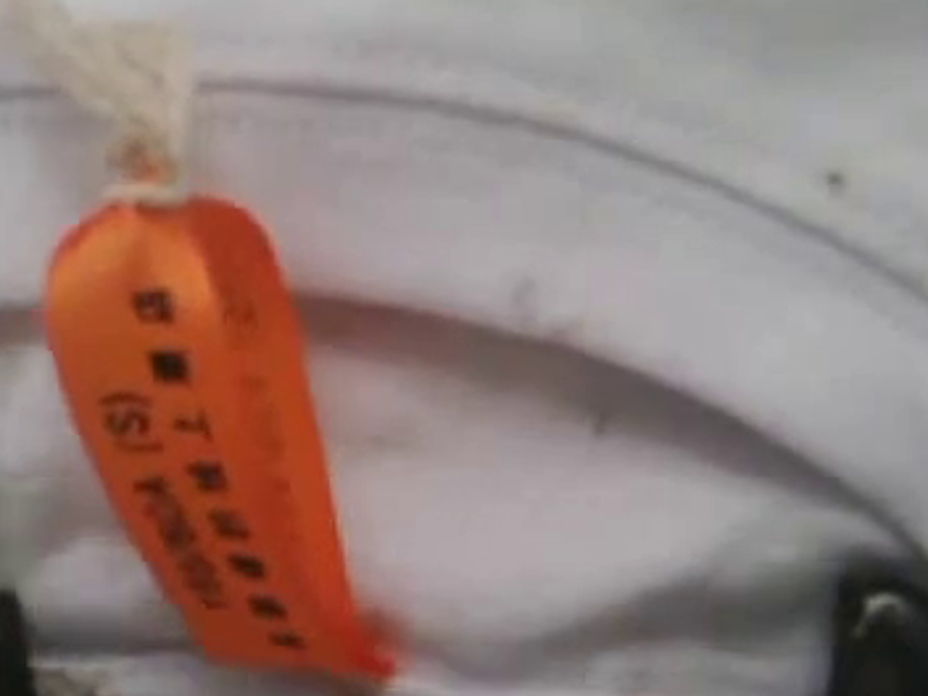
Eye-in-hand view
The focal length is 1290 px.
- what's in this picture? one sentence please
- a blurry close-up of an orange tag with dark printed characters, tied with a pale string and lying against a whitish, curved surface.
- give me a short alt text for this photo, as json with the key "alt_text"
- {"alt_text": "blurry close-up of an orange printed tag on a pale string against a whitish surface"}
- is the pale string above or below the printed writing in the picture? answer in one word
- above
